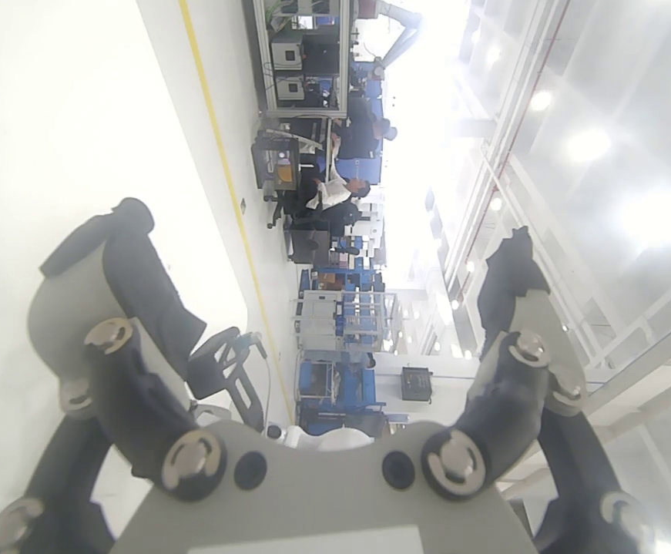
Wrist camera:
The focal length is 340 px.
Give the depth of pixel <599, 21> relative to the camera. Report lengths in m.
4.33

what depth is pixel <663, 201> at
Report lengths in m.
3.89

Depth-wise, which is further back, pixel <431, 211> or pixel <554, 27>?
pixel <431, 211>

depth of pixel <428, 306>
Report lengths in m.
8.13

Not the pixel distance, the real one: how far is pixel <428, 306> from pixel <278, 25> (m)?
6.64

